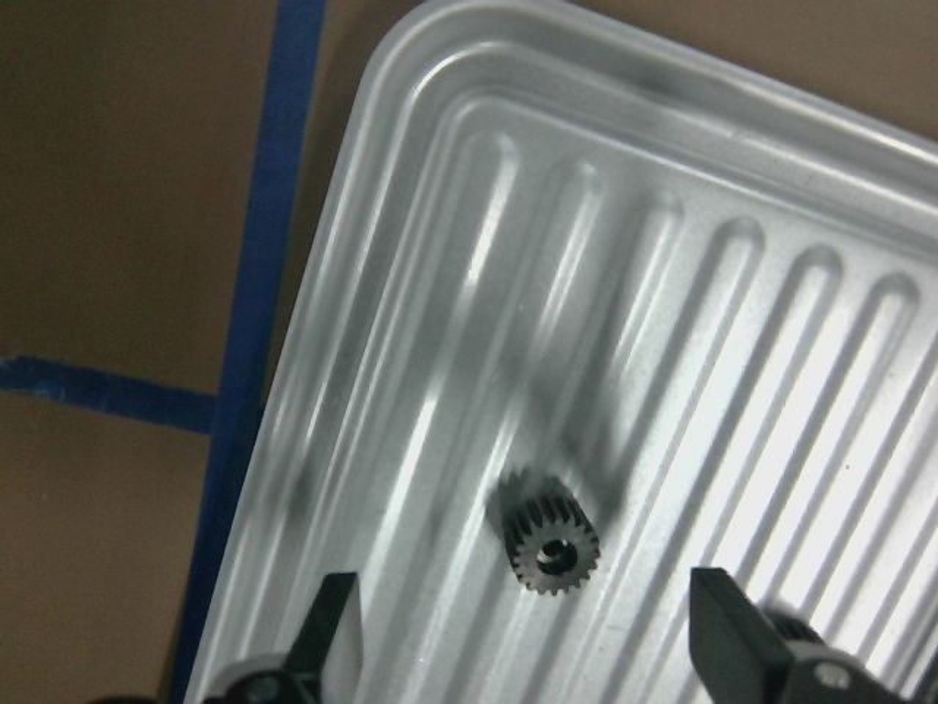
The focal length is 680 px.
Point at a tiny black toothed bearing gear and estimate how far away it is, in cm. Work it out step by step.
Location: (551, 543)
Edge pixels: (536, 498), (567, 588)
Apparent size = √((567 - 536)² + (588 - 498)²) = 95 px
True size ≈ 2.2 cm
Depth = focal length × true size / apparent size = 680 × 2.2 / 95 = 15.7 cm
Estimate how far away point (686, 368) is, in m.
0.165
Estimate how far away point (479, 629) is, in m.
0.178
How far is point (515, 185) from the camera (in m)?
0.154
